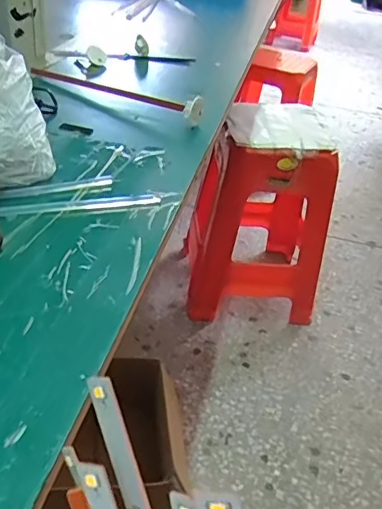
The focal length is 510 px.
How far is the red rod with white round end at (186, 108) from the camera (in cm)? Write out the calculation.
Edge pixels: (32, 74), (203, 103)
Physical size: about 25.0 cm
Size in pixels = sqrt((203 - 32)^2 + (103 - 74)^2) = 173 px
Distance = focal length * physical size / size in pixels = 510 * 25.0 / 173 = 73.7 cm
